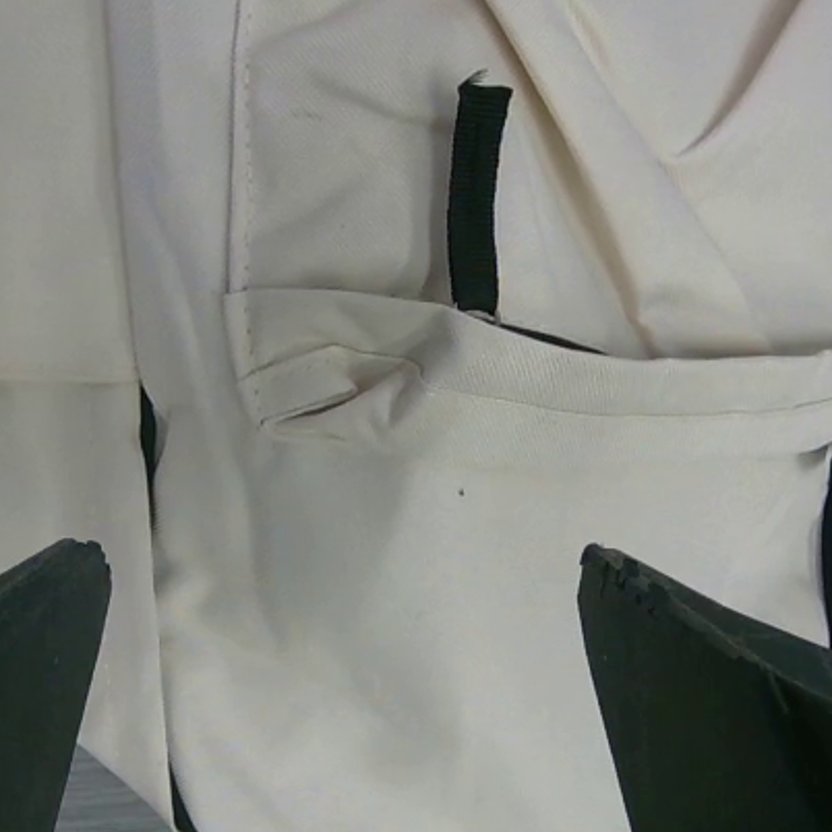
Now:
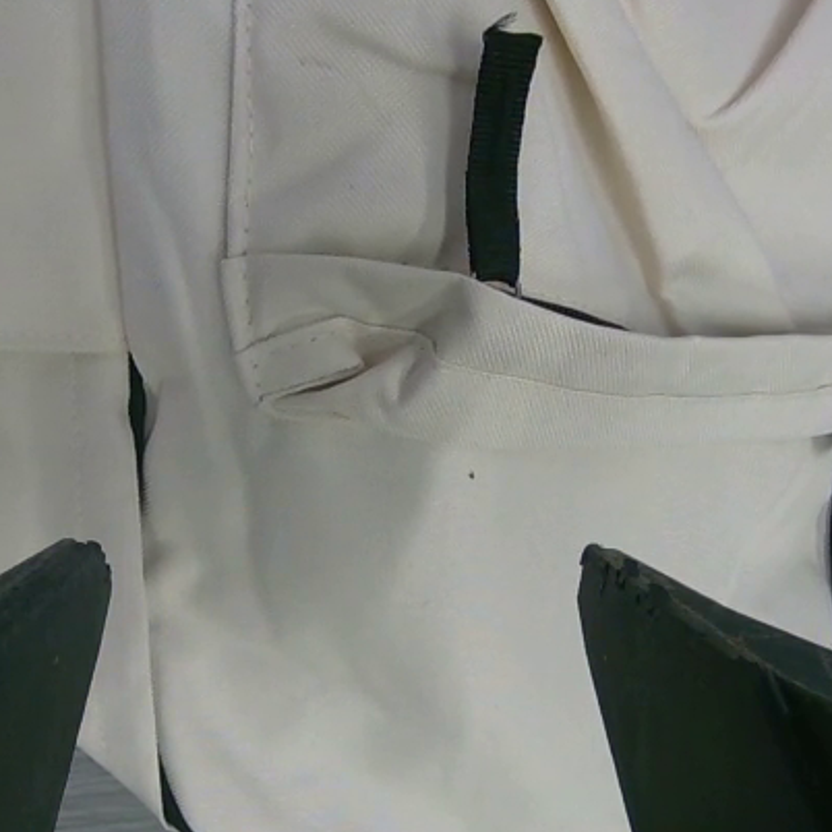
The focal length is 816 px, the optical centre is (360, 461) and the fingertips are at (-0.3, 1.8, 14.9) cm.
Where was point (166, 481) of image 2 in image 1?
[175, 501]
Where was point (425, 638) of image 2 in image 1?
[421, 648]
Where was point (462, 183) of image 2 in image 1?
[444, 221]
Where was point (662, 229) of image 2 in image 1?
[636, 259]
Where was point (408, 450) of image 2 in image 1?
[400, 469]
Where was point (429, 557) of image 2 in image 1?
[423, 571]
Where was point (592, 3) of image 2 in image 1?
[561, 56]
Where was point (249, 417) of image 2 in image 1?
[251, 440]
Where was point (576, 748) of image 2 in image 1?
[572, 756]
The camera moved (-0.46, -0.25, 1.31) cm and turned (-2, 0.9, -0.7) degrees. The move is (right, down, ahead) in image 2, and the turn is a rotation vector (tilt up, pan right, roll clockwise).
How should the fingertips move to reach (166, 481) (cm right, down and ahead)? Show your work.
In image 1: (175, 501)
Lens distortion: small, but there's too little parallax to triangulate reliably
Depth ≈ 21.5 cm
Right of the camera = (x − centre x) × depth ÷ focal length = (166 − 360) × 21.5 ÷ 816 = -5.1 cm
Down from the camera = (y − centre y) × depth ÷ focal length = (481 − 461) × 21.5 ÷ 816 = 0.5 cm
From the fingertips = (right, down, depth) − fingertips = (-5.1, 0.5, 21.5) − (-0.3, 1.8, 14.9) = (-4.8, -1.3, 6.6) cm
Between the fingers? no
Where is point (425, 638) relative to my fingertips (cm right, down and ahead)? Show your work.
In image 1: (421, 648)
Lens distortion: small
With the camera's turn undone = (421, 648) rotated by (2, -0.9, 0.7) degrees = (406, 619)
Shift in x = 406 − 425 = -19 px
Pixels from centre = 406 − 360 = 46 px
Depth = (focal length × move right − pixels from centre × move ahead) ÷ shift = (816 × (-0.46) − 46 × 1.31) ÷ (-19) = (-375.36 − 60.26) ÷ (-19) = -435.62 ÷ (-19) = 22.9 cm
Right of the camera = (x − centre x) × depth ÷ focal length = (425 − 360) × 22.9 ÷ 816 = 1.8 cm
Down from the camera = (y − centre y) × depth ÷ focal length = (638 − 461) × 22.9 ÷ 816 = 5.0 cm
From the fingertips = (right, down, depth) − fingertips = (1.8, 5.0, 22.9) − (-0.3, 1.8, 14.9) = (2.1, 3.2, 8.0) cm
Between the fingers? no
